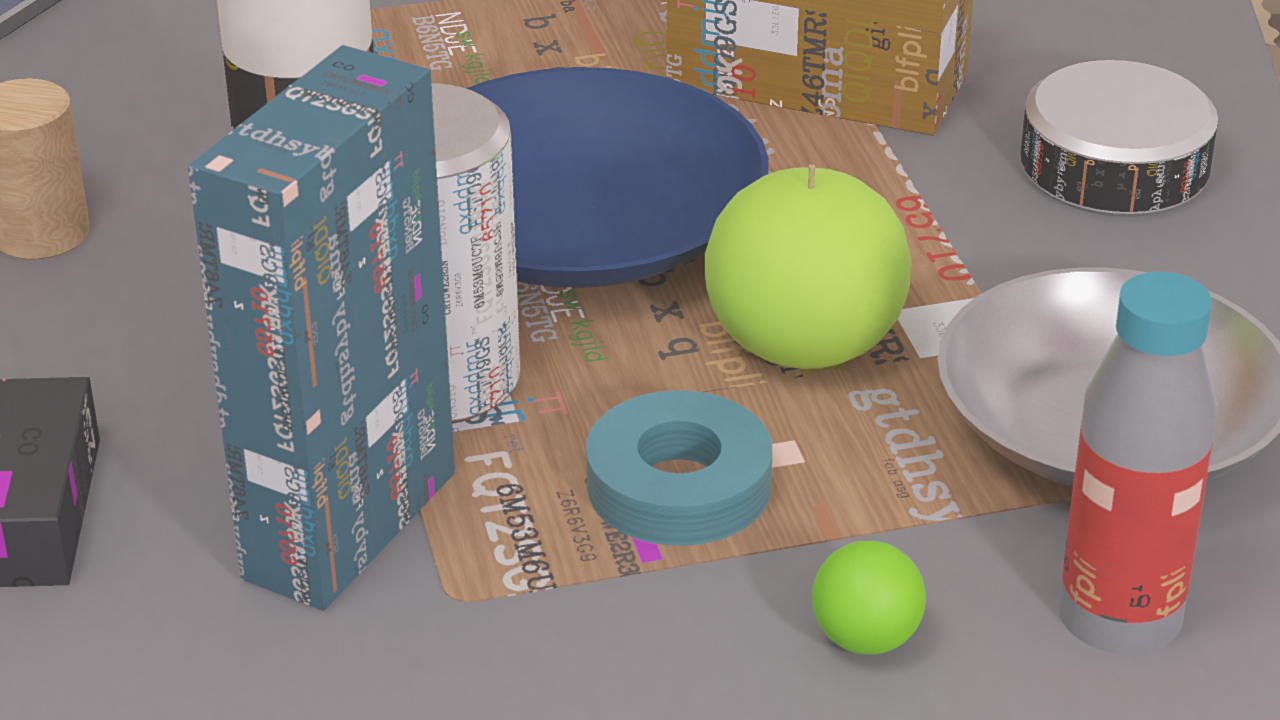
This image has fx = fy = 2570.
Question: How far away from the viewer does the cylinder at pixel (39,172) sit (cm)?
Answer: 108.7

Question: More than 200 centimetres between the camera and the spot at pixel (1011,488)?
Answer: No

Question: Could you figure out which of the spot at pixel (71,41) and the box at pixel (327,320) is farther away?
Answer: spot at pixel (71,41)

